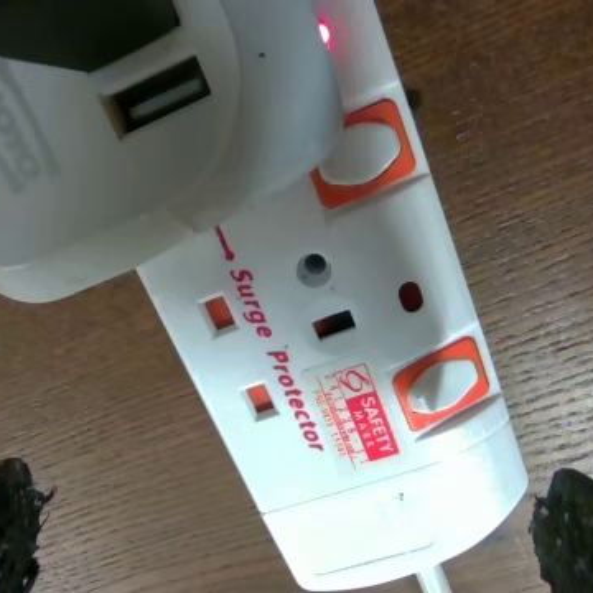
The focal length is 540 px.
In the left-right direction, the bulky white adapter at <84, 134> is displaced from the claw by twenty-eight millimetres left.
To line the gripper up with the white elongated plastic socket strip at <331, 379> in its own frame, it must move five millimetres up.
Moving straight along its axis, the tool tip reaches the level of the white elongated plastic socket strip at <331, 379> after twenty-eight millimetres.
